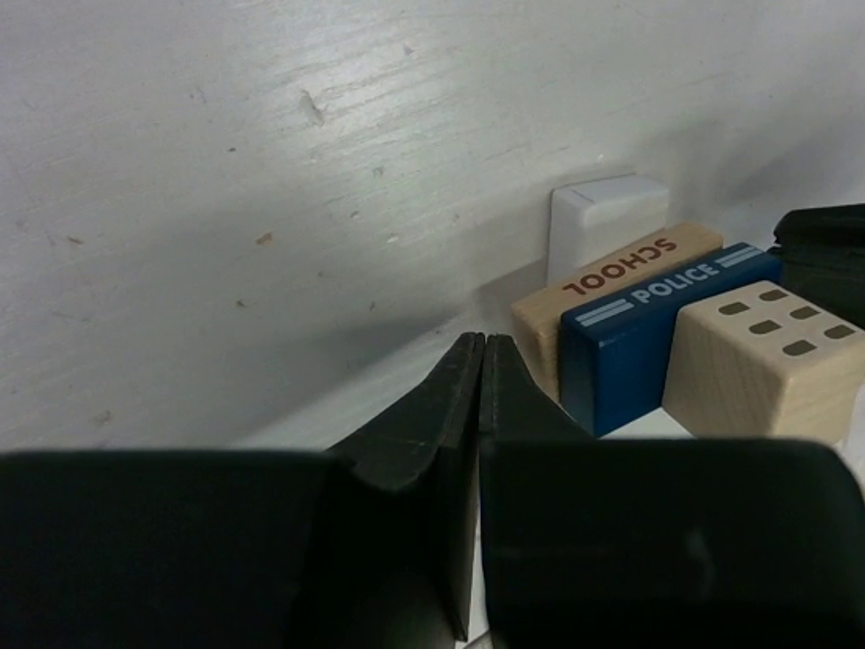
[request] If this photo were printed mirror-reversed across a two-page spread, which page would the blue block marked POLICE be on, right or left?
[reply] Left
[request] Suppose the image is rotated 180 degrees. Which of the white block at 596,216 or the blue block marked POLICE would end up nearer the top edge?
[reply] The blue block marked POLICE
